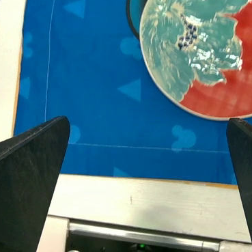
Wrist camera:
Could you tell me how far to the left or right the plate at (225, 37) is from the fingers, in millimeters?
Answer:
94 mm right
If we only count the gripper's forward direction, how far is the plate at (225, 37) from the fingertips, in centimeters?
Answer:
around 19.9 cm
